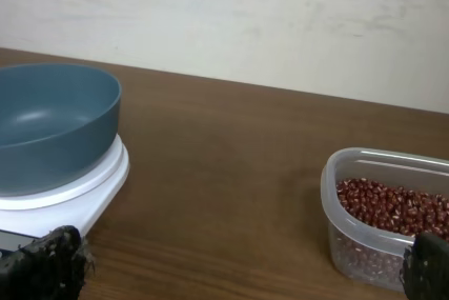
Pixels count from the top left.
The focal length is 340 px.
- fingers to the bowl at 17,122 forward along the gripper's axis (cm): 26.3
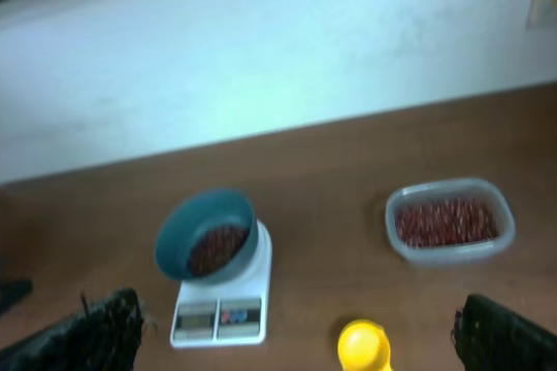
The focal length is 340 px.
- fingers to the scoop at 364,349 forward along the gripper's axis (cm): 22.7
